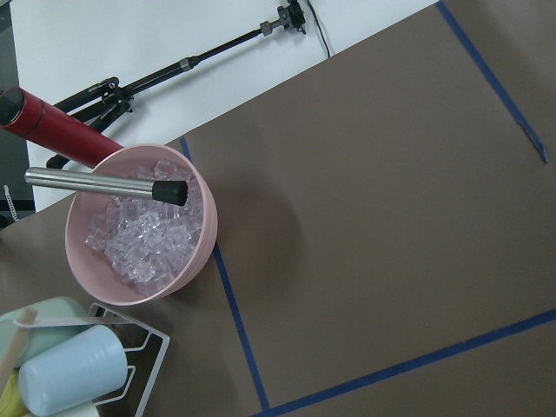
how far away is pixel (222,103) from the camera in this shot
Measure in centimeters. Number only.
Answer: 71.3
Camera distance of pixel (519,30)? Measure in centimeters. Number only.
Answer: 48.1
Is the distance from the camera to pixel (229,20) smaller than the distance from the camera to pixel (43,320)? Answer yes or no.
Answer: no
Camera-to-pixel (502,138) range? Measure in centimeters. Number only.
Answer: 45.7
Depth estimate for pixel (414,385), please. Measure in centimeters. Number only.
Answer: 42.6
Between pixel (502,138) and pixel (519,30), what's the distance? Measure in centimeters. Number only.
Answer: 14.0
